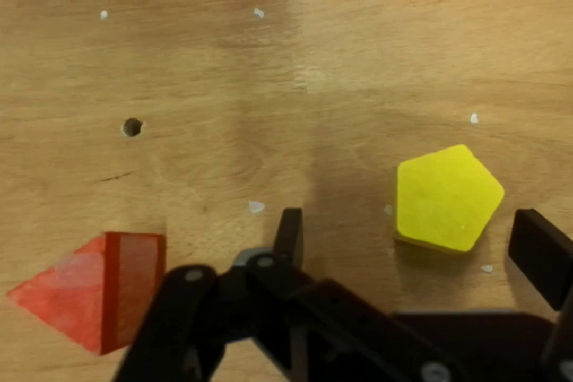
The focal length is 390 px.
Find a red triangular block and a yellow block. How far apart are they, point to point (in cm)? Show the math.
Red triangular block: at (74, 294), depth ≈ 14.7 cm
Yellow block: at (449, 199), depth ≈ 14.1 cm
Difference across the image ≈ 14.4 cm
Depth difference = 14.7 - 14.1 = 0.6 cm
Distance = √(difference across the image² + depth difference²) = √(14.4² + 0.6²) = 14.4 cm
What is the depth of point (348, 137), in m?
0.190
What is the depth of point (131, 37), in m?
0.204
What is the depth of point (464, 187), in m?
0.141
